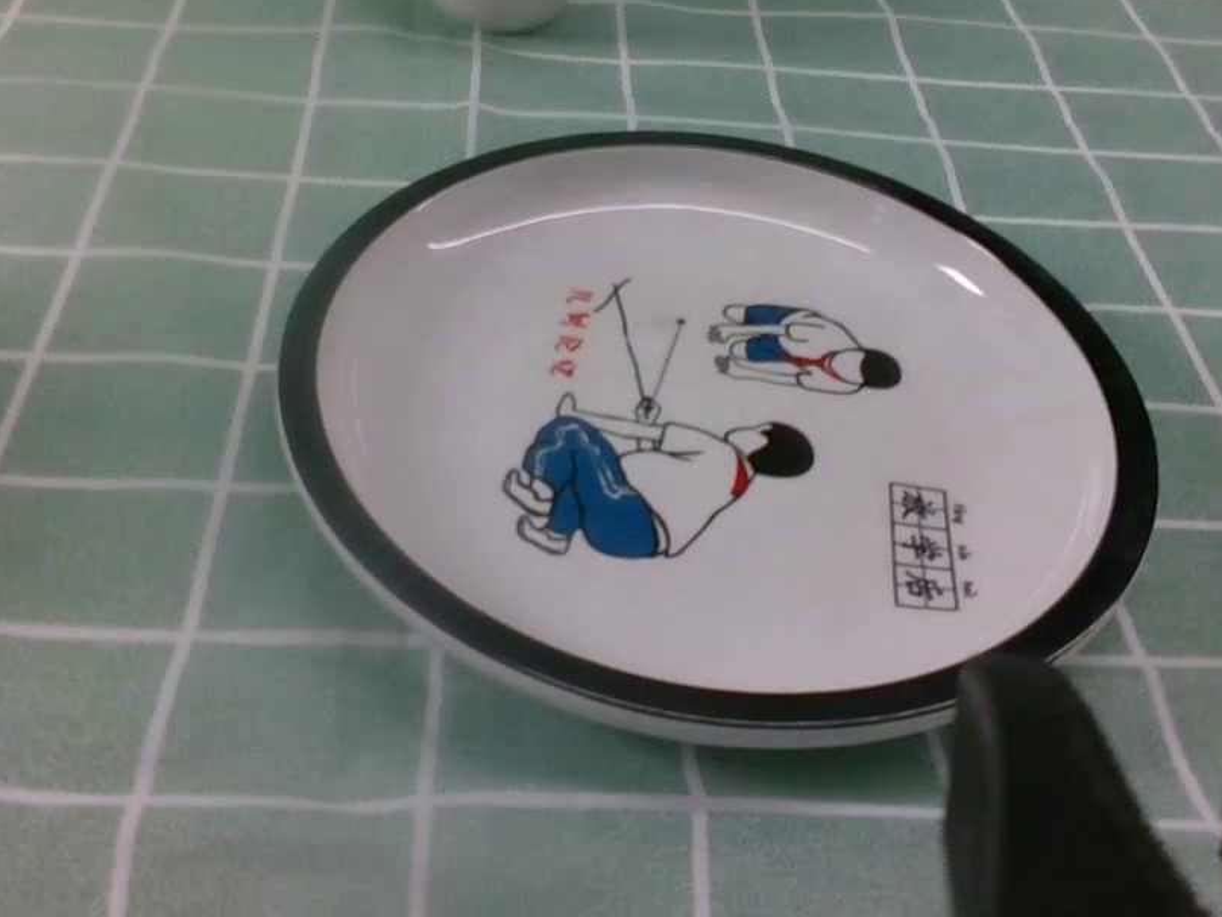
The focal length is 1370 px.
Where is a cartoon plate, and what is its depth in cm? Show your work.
Location: (718, 433)
Opposite edges: (279, 371), (1154, 511)
Size in pixels = sqrt((1154 - 279)^2 + (511 - 371)^2) = 886 px
Real size: about 18.5 cm
Depth = focal length * real size / size in pixels = 1370 * 18.5 / 886 = 28.6 cm
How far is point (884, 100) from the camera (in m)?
0.440
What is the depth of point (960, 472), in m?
0.301
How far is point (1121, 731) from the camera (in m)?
0.270
